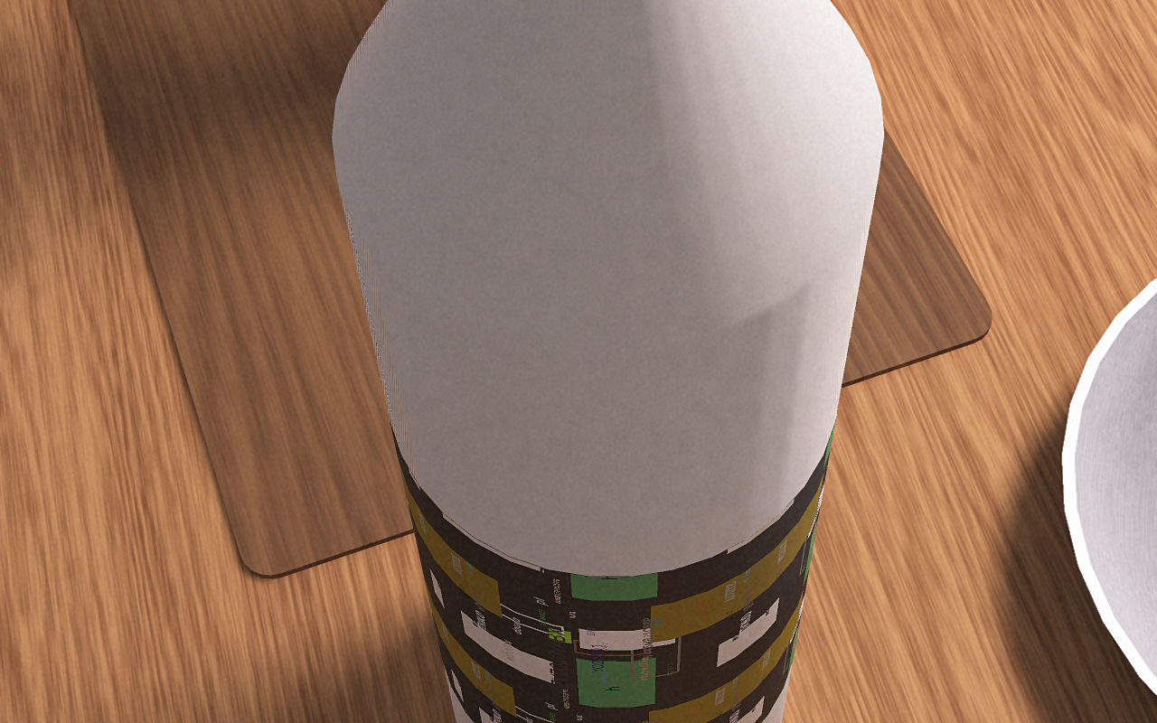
Prompt: How far off is pixel (899,438) from whoever took this picture? I need it in millimeters. A rough figure will do. Tell me briefly.
Response: Somewhere near 537mm.

Prompt: As seen in the photo, which lies farther from the camera: pixel (757,657) or pixel (639,413)? Tell me briefly.
Response: Pixel (757,657) sits farther back.

Prompt: How far is pixel (13,114) from me, looking through this camera? I need it in millimeters. A rough figure will do. Tell me briefly.
Response: 608mm, roughly.

Prompt: Is pixel (242,284) less than 960mm out from the lens?
Response: yep

Prompt: Depth reading at pixel (696,687)? I need it in millimeters. A rough figure will do. Tell me briefly.
Response: Somewhere near 399mm.

Prompt: Determine whether pixel (915,331) is positioned at a distance of less than 300mm from the camera.
Response: nope

